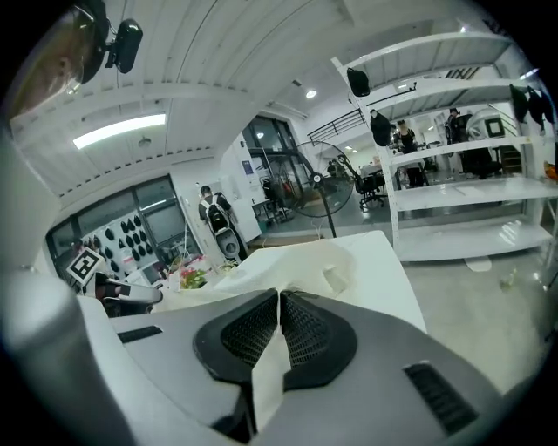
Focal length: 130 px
What distance is point [296, 215] from the camera at? No need to be exact. Tell me briefly.

Around 4.0 m.

Who's farther from the camera here, point [196, 193] or point [262, 152]? Answer in a sentence.

My answer is point [262, 152].

From point [262, 152], how far is point [248, 323]? No need to be exact. Answer in a sentence.

That's roughly 5.4 m.

From where the camera sits, does point [248, 323] lie nearer than point [208, 131]? (Y/N)

Y.

Estimate how far from the lens point [200, 231] is. No need to be exact. Tell me briefly.

2.4 m from the camera.

Need depth of point [169, 204] from the camera. No need to be exact. Tell me briefly.

Around 2.6 m.

